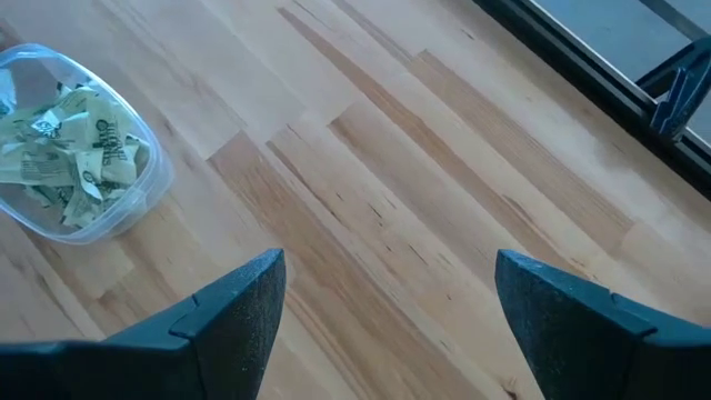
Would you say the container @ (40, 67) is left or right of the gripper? That's left.
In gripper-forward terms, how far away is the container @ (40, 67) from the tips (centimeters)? Something like 22 cm.
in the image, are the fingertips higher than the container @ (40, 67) No.
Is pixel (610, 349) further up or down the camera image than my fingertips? Pixel (610, 349) is further down in the camera image.
